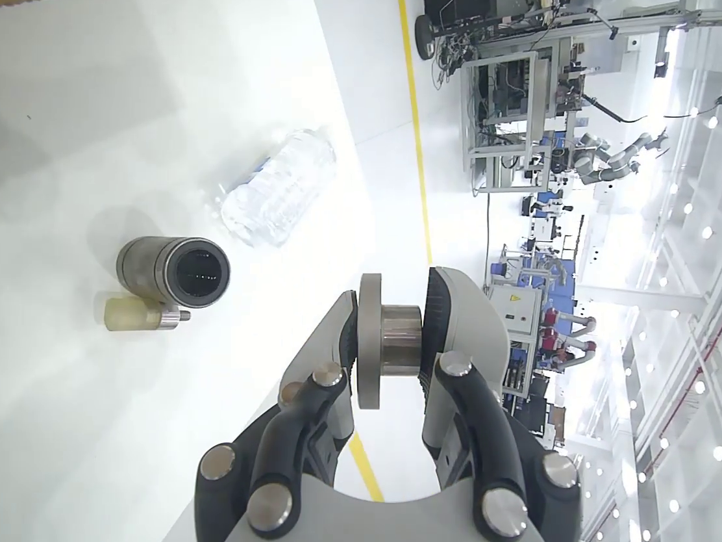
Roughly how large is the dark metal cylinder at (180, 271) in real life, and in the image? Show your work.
Real size ≈ 8.2 cm
Opposite edges: (116, 270), (229, 273)
Size in the image = √((229 − 116)² + (273 − 270)²) = 113 px
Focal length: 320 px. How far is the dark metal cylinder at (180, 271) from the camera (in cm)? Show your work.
Depth = focal length × real size / size in the image = 320 × 8.2 / 113 = 23.2 cm
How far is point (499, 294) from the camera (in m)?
4.447
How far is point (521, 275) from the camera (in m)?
4.666
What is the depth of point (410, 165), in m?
2.299
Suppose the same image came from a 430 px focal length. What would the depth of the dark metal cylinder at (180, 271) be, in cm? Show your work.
Depth = focal length × real size / size in the image = 430 × 8.2 / 113 = 31.2 cm
